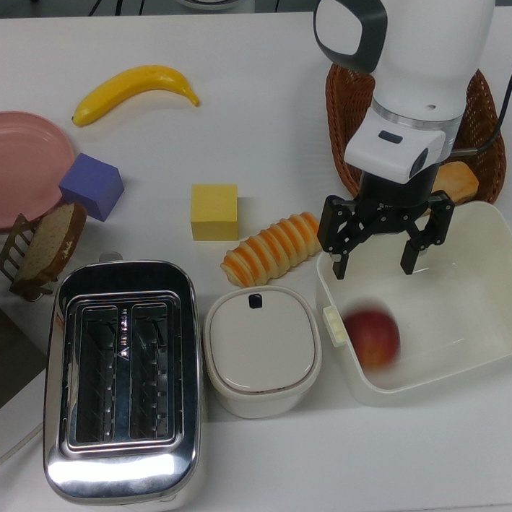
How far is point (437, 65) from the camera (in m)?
0.552
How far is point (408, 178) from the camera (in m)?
0.580
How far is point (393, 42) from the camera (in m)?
0.566
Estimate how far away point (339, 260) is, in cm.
72.6
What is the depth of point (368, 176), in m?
0.660
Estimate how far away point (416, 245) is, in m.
0.738
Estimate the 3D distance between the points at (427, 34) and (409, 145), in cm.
9.6
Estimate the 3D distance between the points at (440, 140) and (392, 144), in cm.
5.0
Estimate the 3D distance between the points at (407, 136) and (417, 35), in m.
0.088
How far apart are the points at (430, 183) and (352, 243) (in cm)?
10.8
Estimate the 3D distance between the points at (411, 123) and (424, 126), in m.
0.012
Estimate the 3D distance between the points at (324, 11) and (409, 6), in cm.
9.9
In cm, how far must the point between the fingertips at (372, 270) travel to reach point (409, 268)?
4.2
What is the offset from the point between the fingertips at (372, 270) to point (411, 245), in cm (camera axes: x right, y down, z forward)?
4.2, -2.9, -1.4
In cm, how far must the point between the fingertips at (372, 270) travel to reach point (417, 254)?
5.4
